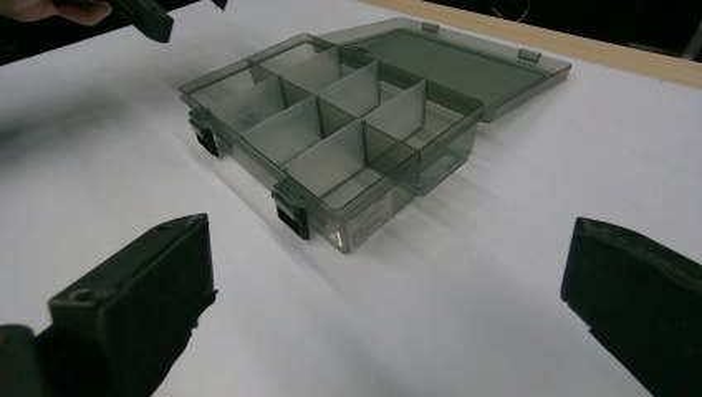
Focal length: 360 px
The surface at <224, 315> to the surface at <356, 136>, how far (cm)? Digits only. 13.3
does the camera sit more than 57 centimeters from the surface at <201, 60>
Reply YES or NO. NO.
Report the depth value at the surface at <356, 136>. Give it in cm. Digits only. 23.6
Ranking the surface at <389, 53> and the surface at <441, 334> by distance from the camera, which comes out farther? surface at <389, 53>
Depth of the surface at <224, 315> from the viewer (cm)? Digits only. 19.3
